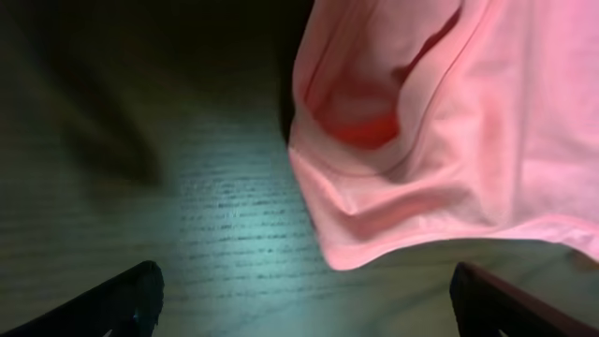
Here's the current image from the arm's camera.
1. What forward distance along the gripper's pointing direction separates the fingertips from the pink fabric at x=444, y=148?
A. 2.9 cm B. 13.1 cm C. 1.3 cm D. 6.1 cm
D
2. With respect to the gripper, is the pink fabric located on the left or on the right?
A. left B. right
B
